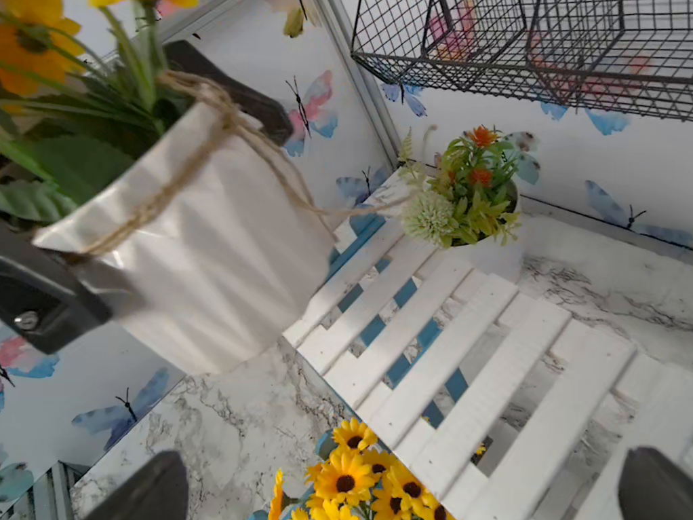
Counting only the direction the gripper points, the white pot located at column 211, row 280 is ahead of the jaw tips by 2.7in.
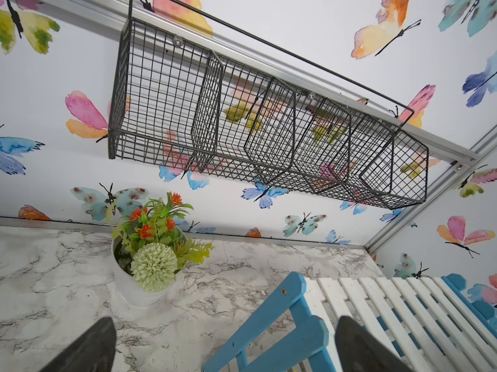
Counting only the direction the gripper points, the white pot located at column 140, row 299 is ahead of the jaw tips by 8.1in.
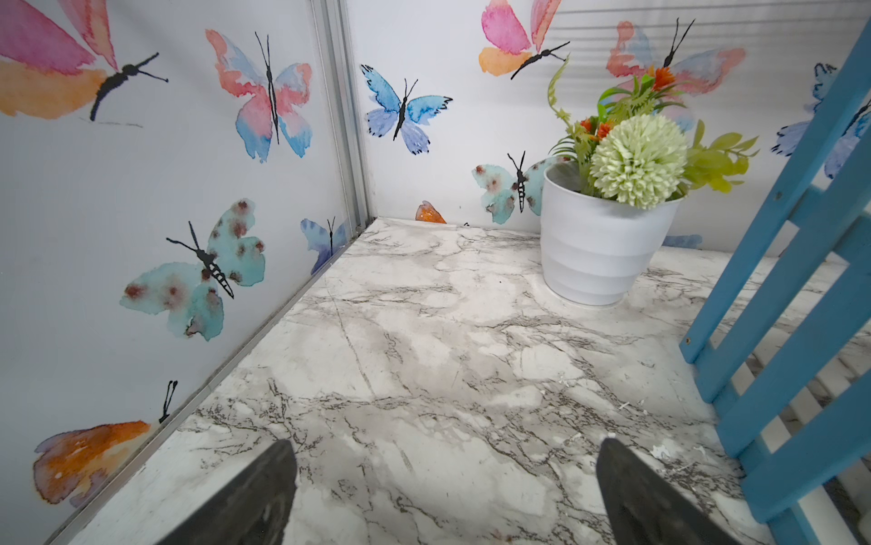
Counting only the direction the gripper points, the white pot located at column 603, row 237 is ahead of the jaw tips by 7.7in.
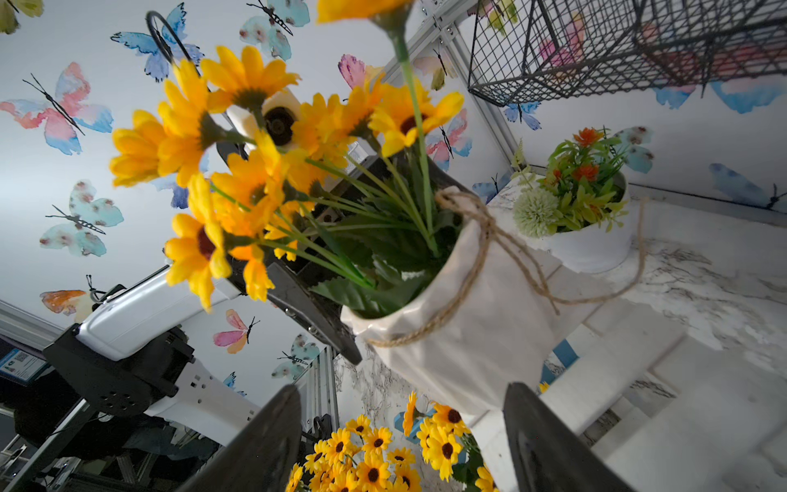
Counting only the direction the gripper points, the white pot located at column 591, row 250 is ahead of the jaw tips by 11.2in.
